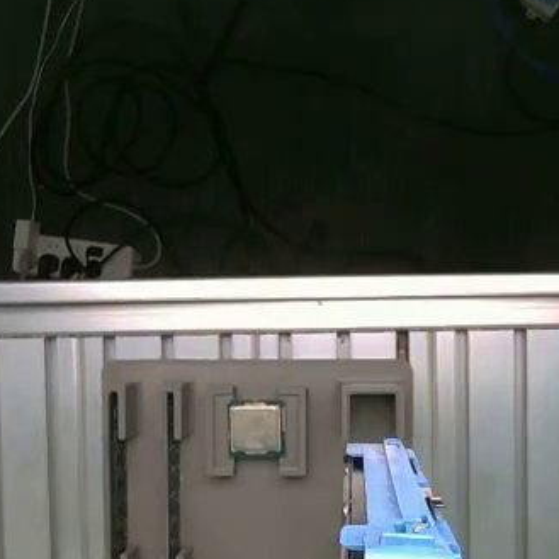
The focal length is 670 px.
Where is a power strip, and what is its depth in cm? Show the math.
Location: (41, 255)
Edges: (14, 249), (133, 249)
Size in the image = 133 - 14 = 119 px
Physical size ≈ 22.2 cm
Depth = focal length * physical size / size in the image = 670 * 22.2 / 119 = 125.0 cm
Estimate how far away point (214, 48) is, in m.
1.262
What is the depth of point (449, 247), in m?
1.271
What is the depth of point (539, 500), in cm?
45.5
